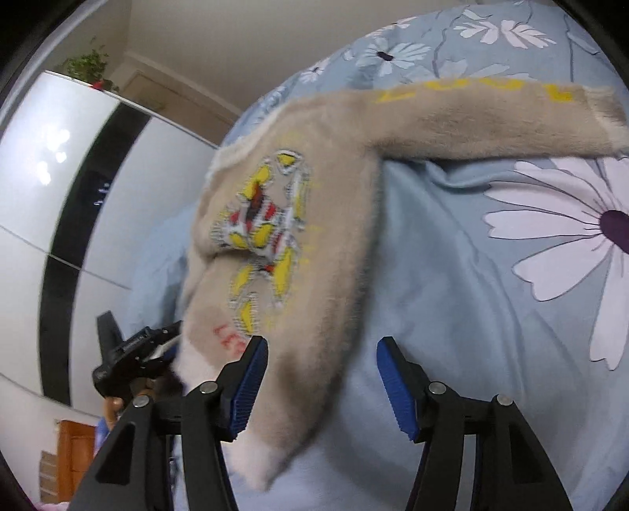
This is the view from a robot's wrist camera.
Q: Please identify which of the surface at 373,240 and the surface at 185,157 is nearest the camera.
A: surface at 373,240
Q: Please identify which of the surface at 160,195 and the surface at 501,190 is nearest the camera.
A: surface at 501,190
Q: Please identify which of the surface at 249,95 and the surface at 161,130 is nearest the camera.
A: surface at 161,130
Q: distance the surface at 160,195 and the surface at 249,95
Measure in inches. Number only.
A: 68.4
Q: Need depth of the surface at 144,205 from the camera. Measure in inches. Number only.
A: 44.3
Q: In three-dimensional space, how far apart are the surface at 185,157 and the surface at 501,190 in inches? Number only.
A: 63.0
